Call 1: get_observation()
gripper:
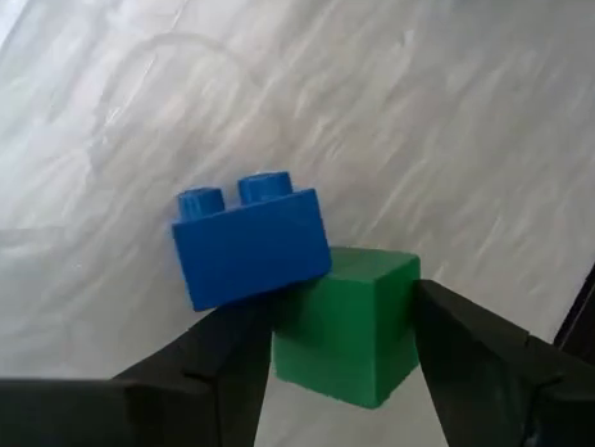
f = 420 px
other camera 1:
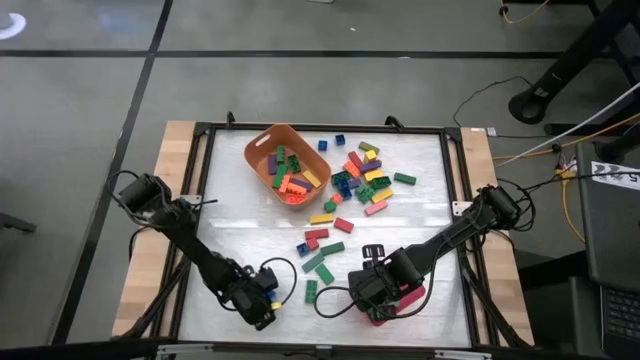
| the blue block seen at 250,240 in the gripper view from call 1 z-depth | 8.2 centimeters |
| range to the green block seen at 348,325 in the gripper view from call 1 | 8.8 centimeters |
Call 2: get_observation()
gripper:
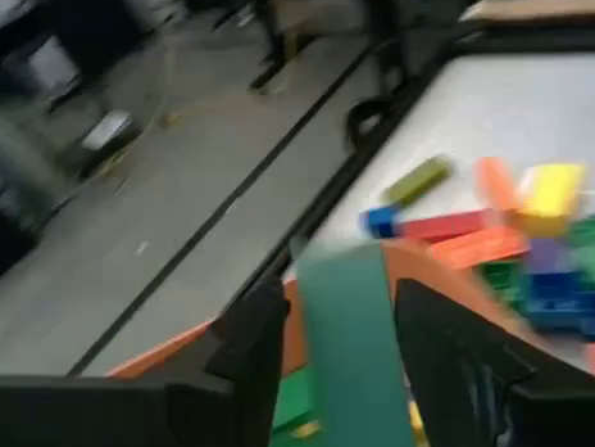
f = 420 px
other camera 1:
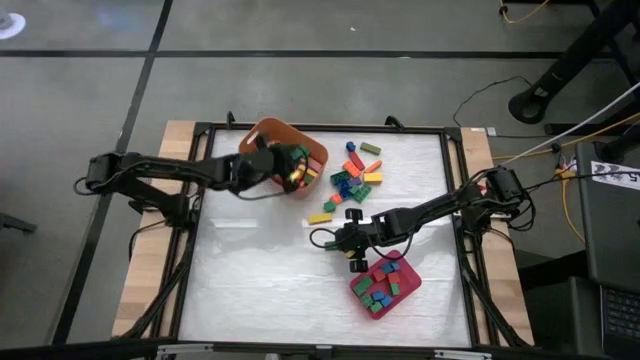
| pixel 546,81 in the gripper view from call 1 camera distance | 13.6 centimeters |
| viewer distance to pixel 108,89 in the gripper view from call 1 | 9.9 centimeters |
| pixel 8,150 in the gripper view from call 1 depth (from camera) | 9.5 centimeters |
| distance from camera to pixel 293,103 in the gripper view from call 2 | 245.6 centimeters |
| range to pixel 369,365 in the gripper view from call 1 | 8.7 centimeters |
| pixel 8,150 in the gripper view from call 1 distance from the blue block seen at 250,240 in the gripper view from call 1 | 6.3 centimeters |
